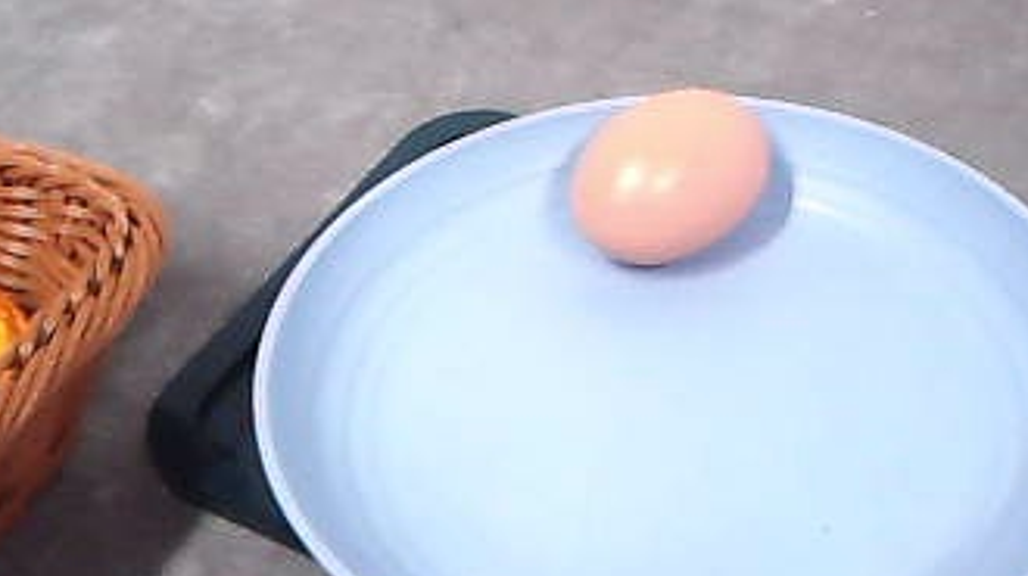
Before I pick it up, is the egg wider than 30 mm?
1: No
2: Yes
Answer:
2
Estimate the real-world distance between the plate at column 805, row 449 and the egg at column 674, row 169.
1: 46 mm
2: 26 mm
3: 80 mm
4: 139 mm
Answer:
3
